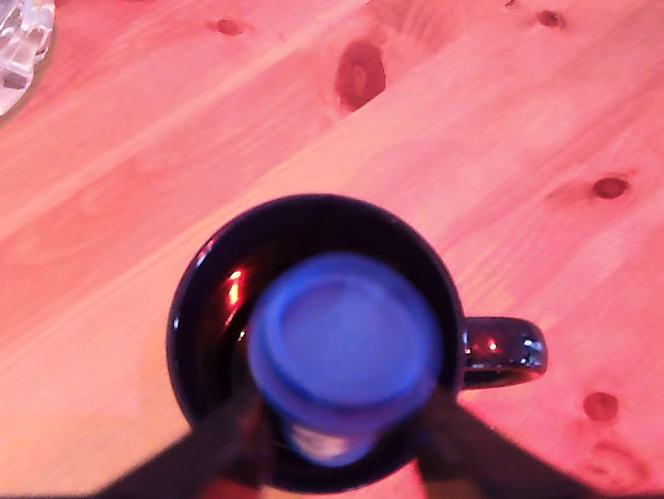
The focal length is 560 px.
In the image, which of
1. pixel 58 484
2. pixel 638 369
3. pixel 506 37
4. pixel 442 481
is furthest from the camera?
pixel 506 37

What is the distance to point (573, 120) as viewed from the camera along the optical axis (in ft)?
0.943

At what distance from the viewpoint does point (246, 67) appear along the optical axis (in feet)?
0.928

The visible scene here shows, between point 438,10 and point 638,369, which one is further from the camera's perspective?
point 438,10

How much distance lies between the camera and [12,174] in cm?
25.4

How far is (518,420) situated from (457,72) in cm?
17.1

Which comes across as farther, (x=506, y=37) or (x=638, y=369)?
(x=506, y=37)

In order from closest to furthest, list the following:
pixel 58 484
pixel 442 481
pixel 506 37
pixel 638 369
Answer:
pixel 442 481
pixel 58 484
pixel 638 369
pixel 506 37

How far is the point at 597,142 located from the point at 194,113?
19.8cm

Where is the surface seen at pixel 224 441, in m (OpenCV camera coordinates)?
(-0.019, 0.033, 0.096)

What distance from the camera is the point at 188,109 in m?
0.272

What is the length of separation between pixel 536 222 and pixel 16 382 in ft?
0.781

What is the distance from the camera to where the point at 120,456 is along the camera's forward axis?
0.721ft

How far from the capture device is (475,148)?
0.278 metres

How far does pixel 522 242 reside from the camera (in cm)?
26.4

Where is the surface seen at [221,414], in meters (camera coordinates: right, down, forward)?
(-0.021, 0.032, 0.107)

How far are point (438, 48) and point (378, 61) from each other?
33 mm

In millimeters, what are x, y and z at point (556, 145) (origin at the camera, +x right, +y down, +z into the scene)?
(110, -51, 282)

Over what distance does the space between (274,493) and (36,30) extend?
0.727 feet

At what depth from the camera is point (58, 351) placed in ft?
0.757

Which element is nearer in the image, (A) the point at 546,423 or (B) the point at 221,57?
(A) the point at 546,423

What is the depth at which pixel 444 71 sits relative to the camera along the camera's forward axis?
0.291 m

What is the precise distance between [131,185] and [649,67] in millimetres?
269
